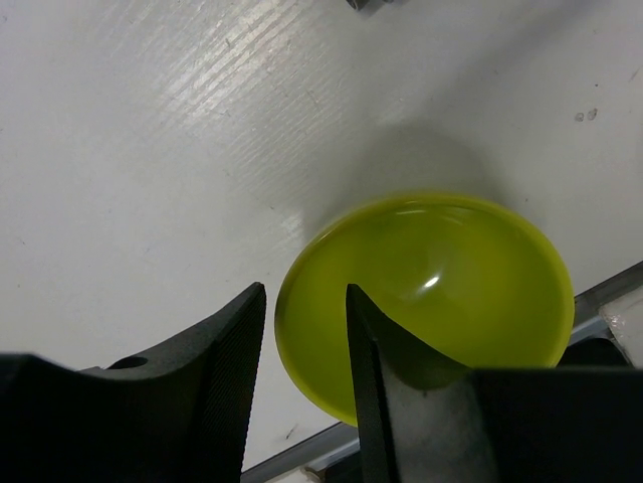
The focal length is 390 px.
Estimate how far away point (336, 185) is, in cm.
18.5
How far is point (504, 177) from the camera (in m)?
0.18
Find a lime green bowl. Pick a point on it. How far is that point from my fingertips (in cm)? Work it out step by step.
Where the fingertips would meet: at (304, 291), depth ≈ 14.9 cm
Lime green bowl: at (458, 269), depth ≈ 18.0 cm
Forward = object depth − fingertip depth = 18.0 − 14.9 = 3.1 cm
Right of the fingertips ≈ 6.9 cm
Down from the fingertips ≈ -0.6 cm
Distance = √(forward² + right² + down²) = √(3.1² + 6.9² + (-0.6)²) = 7.6 cm
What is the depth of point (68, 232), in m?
0.20
